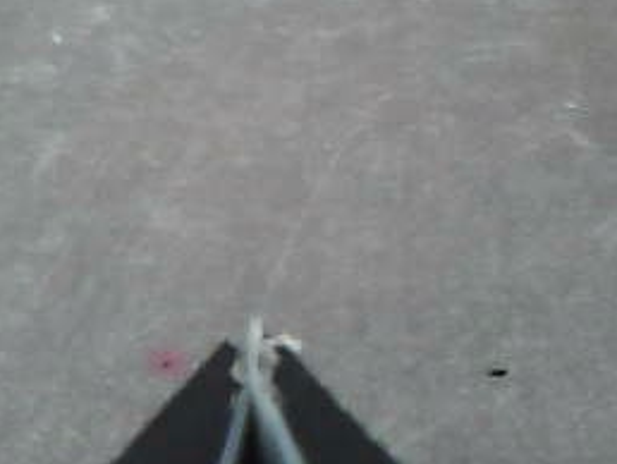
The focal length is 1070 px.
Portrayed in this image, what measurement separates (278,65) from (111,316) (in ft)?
0.500

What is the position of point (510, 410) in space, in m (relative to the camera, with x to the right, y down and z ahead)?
(0.052, 0.045, 0.282)

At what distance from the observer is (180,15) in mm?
458

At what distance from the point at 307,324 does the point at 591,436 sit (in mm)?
81

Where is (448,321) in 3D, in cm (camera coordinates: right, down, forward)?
(3.9, 2.5, 30.8)

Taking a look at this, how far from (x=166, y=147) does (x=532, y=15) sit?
176 mm

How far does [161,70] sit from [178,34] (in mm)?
29

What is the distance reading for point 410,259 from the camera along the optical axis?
33.0cm

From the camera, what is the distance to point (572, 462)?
26.9 centimetres

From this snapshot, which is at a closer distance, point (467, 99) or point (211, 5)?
point (467, 99)

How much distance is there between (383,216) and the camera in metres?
0.346

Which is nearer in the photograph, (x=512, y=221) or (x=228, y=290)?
(x=228, y=290)

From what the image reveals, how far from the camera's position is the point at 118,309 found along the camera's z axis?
1.020ft

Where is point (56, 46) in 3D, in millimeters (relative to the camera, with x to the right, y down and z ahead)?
(-104, -77, 437)

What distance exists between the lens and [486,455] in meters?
0.270

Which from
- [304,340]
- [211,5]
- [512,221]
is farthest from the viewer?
[211,5]

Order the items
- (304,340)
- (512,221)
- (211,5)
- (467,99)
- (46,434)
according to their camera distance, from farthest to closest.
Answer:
1. (211,5)
2. (467,99)
3. (512,221)
4. (304,340)
5. (46,434)

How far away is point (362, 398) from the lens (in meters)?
0.285

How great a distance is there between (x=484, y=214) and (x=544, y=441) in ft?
0.303

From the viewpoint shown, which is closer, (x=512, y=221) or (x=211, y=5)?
(x=512, y=221)

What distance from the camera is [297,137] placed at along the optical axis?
38.2 cm

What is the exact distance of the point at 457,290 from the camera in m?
0.318
